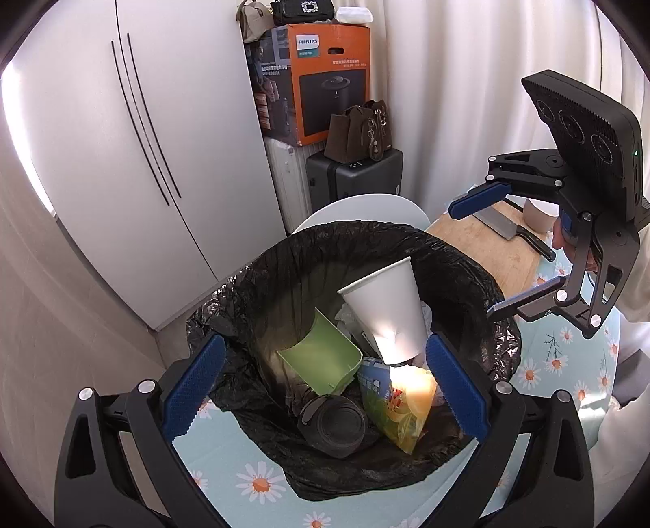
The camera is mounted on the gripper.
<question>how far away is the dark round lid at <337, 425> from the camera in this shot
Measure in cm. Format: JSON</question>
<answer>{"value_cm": 22.9}</answer>
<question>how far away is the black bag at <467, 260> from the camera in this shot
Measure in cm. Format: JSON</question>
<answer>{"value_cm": 21.0}</answer>
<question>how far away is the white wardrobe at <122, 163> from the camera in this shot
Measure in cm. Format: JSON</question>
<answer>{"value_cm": 67.5}</answer>
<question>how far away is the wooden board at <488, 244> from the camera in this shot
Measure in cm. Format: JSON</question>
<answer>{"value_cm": 44.6}</answer>
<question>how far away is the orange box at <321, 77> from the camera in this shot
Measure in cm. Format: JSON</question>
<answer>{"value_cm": 78.2}</answer>
